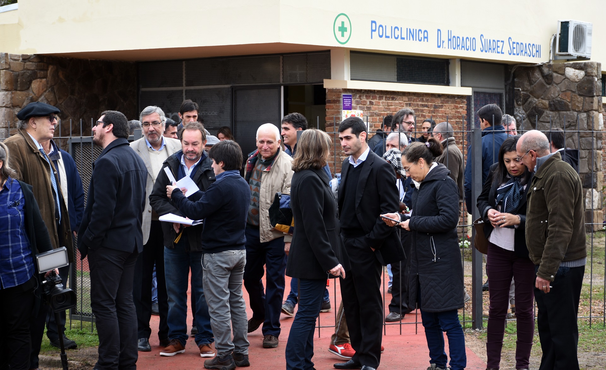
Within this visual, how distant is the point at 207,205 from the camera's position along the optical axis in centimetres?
525

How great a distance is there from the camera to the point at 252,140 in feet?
40.7

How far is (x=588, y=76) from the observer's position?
14102 millimetres

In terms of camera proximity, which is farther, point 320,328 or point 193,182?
point 320,328

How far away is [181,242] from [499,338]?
112 inches

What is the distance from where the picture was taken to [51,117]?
5574 millimetres

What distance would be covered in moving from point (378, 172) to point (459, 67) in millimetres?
8568

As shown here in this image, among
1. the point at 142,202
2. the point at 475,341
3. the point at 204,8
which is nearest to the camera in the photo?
the point at 142,202

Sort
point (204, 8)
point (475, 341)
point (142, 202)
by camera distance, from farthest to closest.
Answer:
1. point (204, 8)
2. point (475, 341)
3. point (142, 202)

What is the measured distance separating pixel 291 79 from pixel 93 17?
3636mm

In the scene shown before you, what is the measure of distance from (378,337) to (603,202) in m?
12.2

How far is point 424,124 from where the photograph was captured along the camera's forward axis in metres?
9.35

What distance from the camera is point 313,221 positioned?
4.89 m

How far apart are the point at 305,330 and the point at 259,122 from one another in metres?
7.73

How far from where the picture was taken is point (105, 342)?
16.5 feet

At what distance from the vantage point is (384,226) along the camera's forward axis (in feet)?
16.9

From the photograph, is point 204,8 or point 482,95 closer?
point 204,8

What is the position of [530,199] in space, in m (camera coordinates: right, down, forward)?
(1.72, 0.11, 4.95)

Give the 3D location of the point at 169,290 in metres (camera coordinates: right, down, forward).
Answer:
(-1.20, 0.95, 5.88)

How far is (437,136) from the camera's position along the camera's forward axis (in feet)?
25.1

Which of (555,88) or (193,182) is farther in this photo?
(555,88)

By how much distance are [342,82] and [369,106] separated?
77 cm

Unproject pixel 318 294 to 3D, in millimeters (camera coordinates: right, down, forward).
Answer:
(124, 853, 5066)
